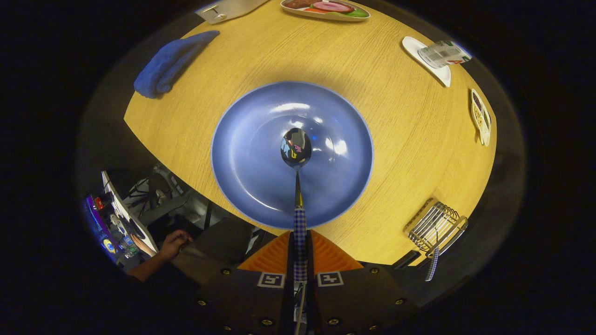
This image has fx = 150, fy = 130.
Looking at this photo, what's the depth of the spot at pixel [311, 128]? (in cm)

Estimated at 18.7 cm.

Distance, the light wooden table located at [382, 139] to the spot at pixel [226, 203]? (in cm)

Around 26.4 cm.

how much further back is the spot at pixel [226, 203] compared to the spot at pixel [395, 106]
(in cm)

Looks like 4.2 cm.

What's the difference between how far the spot at pixel [419, 161] is and how far the spot at pixel [343, 73] is from the camera? (in cm)

The spot at pixel [419, 161] is farther by 3.0 cm.

How long would a straight line from the spot at pixel [419, 161] to the spot at pixel [343, 73] be? (in cm)

That's roughly 20.1 cm.

Let me know the depth of the light wooden table located at [382, 139]. (in cm)

About 19.4 cm from the camera.

